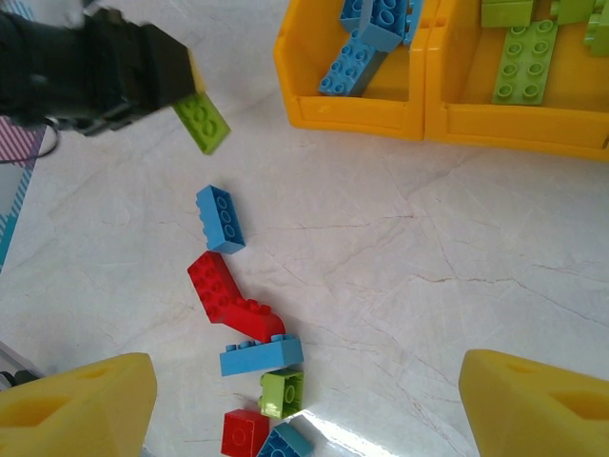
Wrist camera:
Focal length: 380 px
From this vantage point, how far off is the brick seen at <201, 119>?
323 mm

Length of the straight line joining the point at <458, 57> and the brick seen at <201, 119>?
207 mm

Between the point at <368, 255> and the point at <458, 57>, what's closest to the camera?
The point at <458, 57>

